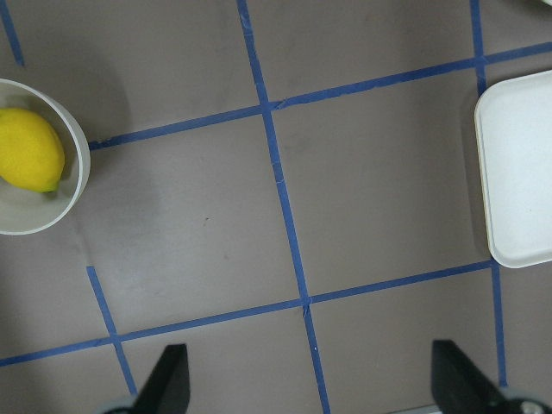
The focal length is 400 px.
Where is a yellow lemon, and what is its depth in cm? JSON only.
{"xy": [31, 150], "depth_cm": 39.6}
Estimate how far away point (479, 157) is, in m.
0.455
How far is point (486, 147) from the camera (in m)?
0.453
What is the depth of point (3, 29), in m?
0.416
